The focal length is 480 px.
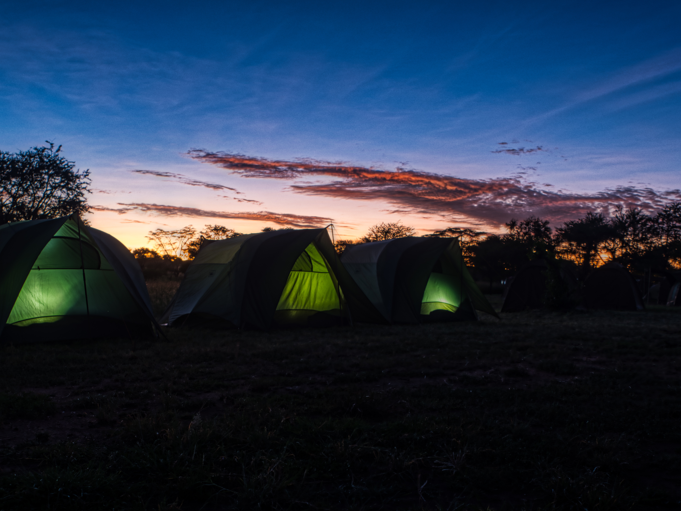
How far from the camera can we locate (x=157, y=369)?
6.26m

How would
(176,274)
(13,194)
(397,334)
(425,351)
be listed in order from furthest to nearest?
(176,274) > (13,194) > (397,334) > (425,351)

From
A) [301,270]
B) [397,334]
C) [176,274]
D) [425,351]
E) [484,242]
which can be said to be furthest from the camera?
[484,242]

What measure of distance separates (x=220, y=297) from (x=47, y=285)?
3.53m

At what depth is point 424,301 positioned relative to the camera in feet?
46.0

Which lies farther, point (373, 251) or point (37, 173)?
point (37, 173)

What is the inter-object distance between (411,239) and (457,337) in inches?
173

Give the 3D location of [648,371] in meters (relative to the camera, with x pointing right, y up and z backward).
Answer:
(4.19, -1.58, -6.74)

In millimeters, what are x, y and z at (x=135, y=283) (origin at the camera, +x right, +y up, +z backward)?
(-3930, -538, -8968)

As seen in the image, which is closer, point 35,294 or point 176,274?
point 35,294

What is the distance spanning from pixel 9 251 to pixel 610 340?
37.0 feet

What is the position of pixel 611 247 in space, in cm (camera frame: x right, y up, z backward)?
(2528, 69, -4617)

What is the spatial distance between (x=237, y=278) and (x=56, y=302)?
3724 millimetres

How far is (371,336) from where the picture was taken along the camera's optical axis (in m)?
9.94

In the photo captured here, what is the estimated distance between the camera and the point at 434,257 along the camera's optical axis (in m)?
13.6

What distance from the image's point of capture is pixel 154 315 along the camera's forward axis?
9.55m

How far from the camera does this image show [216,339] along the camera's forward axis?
9110 millimetres

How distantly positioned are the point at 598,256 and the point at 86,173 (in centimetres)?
4492

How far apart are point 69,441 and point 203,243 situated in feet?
32.3

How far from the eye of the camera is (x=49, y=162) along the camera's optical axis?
26.2m

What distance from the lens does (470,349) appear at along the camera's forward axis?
834cm

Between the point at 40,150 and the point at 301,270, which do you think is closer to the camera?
the point at 301,270

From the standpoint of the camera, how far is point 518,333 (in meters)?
10.7
